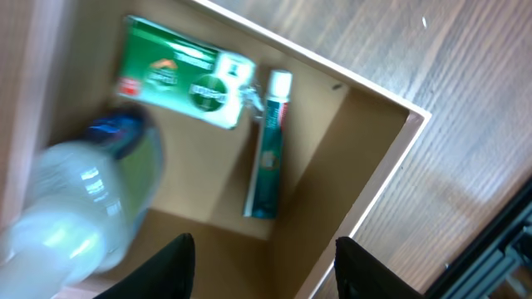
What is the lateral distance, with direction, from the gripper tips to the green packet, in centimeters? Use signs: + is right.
-6

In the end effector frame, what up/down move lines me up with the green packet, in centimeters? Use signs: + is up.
+4

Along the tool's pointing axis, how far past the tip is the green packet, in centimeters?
13

